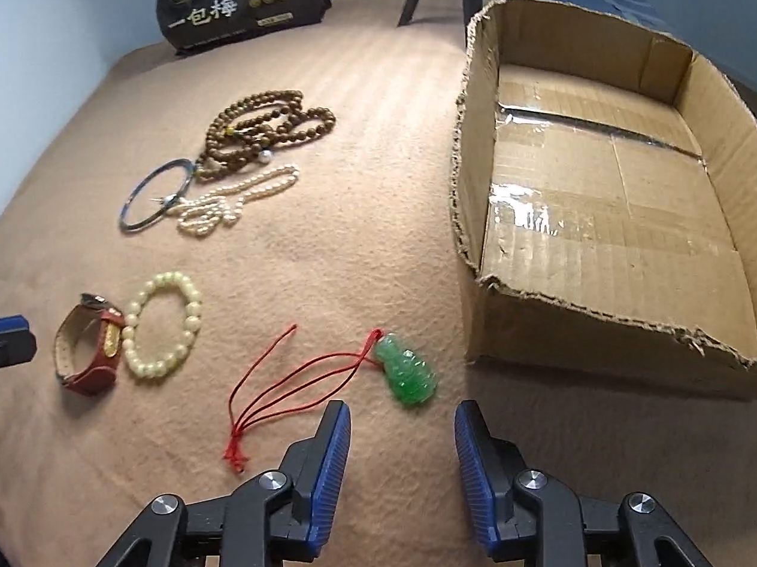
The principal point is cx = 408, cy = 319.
Write the position of the green pendant relative to the camera as x, y, z, in centimetres, using the axes x right, y down, z forward. 0.3, 2.5, 14.0
